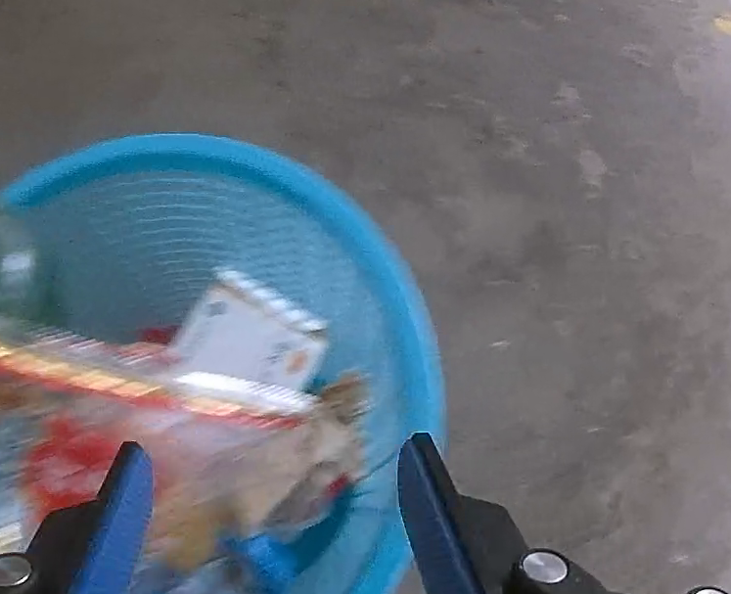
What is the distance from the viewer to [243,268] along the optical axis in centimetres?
26.7

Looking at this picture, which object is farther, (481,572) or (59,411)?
(59,411)

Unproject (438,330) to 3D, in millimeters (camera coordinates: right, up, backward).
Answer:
(53, -23, -428)

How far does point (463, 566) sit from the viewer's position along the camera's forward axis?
0.080 meters

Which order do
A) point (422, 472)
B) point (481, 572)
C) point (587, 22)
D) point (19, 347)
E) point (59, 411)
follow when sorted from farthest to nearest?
point (587, 22) > point (59, 411) > point (19, 347) > point (422, 472) > point (481, 572)

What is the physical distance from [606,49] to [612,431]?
359 millimetres

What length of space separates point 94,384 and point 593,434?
13.26 inches

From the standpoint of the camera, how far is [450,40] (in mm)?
531

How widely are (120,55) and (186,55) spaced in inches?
3.08

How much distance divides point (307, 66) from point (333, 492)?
400 millimetres

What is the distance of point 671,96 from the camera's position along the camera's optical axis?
499mm

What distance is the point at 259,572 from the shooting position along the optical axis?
0.250 metres

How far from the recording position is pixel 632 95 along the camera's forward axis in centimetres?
49.9

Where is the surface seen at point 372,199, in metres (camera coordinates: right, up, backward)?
(0.006, 0.077, -0.470)

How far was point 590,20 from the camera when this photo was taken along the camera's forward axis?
1.758 ft

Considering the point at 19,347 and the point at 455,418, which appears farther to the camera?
the point at 455,418

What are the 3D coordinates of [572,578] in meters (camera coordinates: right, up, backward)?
(0.030, -0.038, -0.073)

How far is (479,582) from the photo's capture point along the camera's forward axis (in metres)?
0.076

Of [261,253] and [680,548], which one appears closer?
[261,253]

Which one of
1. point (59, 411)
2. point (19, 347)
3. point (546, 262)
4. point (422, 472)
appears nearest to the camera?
point (422, 472)

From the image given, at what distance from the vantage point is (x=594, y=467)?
386 millimetres

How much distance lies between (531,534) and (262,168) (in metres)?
0.295

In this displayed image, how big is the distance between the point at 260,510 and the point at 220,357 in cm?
7.1
